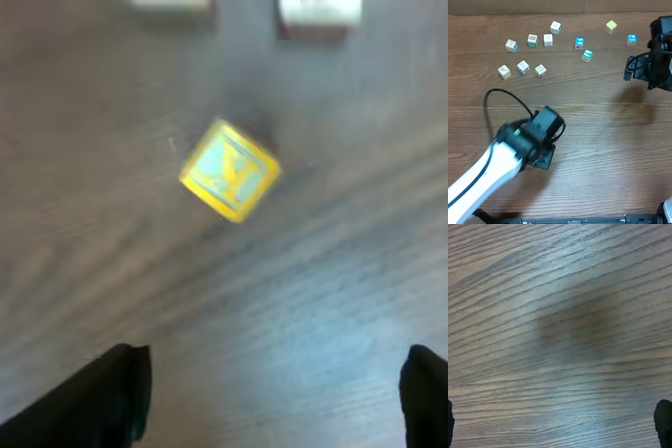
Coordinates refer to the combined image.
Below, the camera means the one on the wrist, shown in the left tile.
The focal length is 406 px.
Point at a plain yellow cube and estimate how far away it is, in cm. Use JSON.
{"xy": [230, 171], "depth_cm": 15.7}
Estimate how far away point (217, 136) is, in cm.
15.5
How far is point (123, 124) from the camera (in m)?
0.19
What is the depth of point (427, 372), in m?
0.08
